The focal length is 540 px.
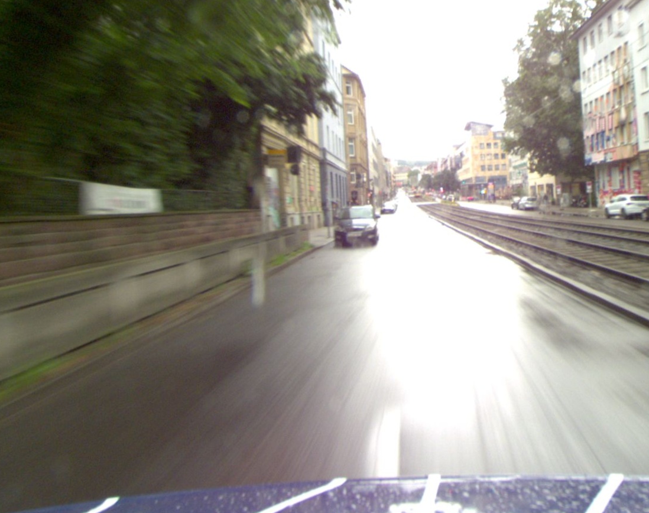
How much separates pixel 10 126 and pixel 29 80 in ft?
2.40

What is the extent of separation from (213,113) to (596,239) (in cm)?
1217

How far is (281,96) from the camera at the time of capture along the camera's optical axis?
54.4ft

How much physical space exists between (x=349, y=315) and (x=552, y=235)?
36.7ft

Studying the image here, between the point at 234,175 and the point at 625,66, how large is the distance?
117ft

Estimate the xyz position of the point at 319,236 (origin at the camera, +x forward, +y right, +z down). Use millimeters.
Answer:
(25782, 42, -1004)

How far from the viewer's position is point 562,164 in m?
63.3

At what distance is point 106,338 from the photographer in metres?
6.82

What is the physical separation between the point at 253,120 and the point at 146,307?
12217 mm

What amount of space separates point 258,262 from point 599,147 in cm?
4357

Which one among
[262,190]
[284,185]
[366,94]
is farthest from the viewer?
[366,94]

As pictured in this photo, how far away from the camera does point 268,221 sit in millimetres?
21326

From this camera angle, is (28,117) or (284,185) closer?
(28,117)

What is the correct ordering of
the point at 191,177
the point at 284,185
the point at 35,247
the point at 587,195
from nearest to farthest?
the point at 35,247 < the point at 191,177 < the point at 284,185 < the point at 587,195

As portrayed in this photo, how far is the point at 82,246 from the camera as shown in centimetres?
995

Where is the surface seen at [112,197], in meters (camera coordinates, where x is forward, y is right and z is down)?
(11.79, -4.03, -1.23)

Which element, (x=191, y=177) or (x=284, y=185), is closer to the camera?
(x=191, y=177)

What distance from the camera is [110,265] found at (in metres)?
10.8

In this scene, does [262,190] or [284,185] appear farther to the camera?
[284,185]

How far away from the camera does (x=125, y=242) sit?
1128 cm

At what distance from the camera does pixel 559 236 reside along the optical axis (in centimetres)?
1611

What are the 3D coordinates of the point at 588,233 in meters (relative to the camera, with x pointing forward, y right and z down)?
(15.84, 8.45, -0.70)

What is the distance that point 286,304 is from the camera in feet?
31.7
